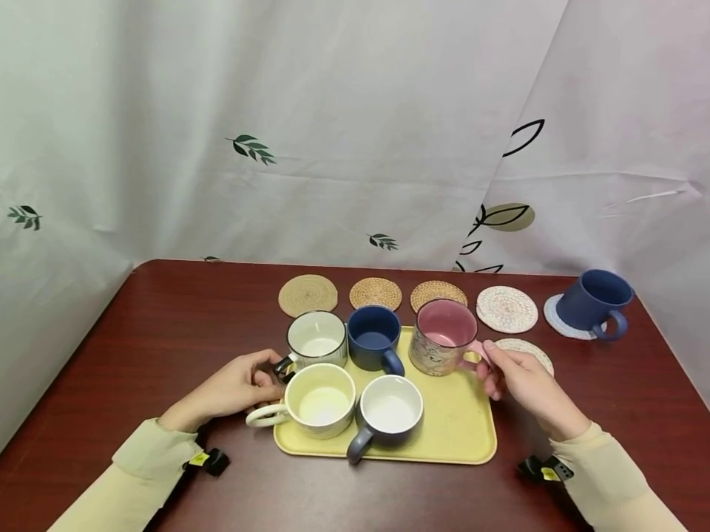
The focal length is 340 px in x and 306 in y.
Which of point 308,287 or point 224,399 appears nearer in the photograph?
point 224,399

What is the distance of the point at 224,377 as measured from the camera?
18.58 inches

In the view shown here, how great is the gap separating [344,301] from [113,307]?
42.1 centimetres

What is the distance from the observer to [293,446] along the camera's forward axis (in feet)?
1.523

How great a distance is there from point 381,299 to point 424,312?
0.545 ft

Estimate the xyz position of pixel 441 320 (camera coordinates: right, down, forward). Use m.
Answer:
(0.124, 0.085, 0.479)

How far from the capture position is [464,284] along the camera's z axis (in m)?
0.667

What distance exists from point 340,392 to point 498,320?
1.012 feet

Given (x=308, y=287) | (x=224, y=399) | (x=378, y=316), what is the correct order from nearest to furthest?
(x=224, y=399)
(x=378, y=316)
(x=308, y=287)

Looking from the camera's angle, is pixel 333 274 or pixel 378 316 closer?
pixel 378 316

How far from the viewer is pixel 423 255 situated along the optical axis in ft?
2.172

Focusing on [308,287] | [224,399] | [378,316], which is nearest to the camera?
[224,399]

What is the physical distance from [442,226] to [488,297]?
180 millimetres

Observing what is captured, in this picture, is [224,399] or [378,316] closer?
[224,399]

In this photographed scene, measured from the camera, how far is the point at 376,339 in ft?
1.859

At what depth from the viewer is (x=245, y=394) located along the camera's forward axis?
46.2cm

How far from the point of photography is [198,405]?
0.437 metres

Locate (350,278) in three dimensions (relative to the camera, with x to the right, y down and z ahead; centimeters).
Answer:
(-0.8, 2.7, 68.7)

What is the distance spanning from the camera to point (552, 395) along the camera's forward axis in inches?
14.92

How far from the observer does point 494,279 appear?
26.60 inches

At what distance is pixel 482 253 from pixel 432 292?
5.00 inches

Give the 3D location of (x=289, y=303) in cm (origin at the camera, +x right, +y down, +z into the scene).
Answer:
(-11.9, 7.6, 62.8)

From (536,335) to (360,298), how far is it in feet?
1.044
